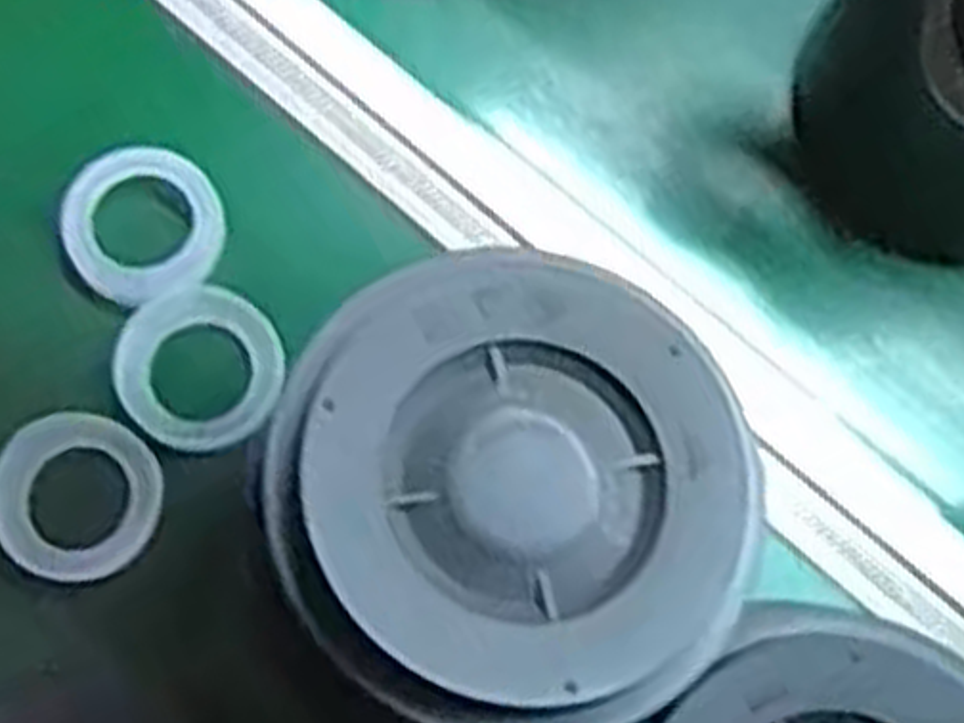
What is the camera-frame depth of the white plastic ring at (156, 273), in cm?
54.7
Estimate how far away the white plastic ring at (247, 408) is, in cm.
53.2
